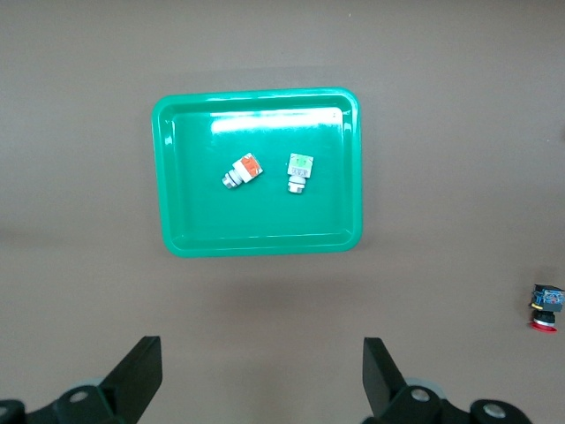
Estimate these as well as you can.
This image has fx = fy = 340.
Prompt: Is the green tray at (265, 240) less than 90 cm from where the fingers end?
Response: Yes

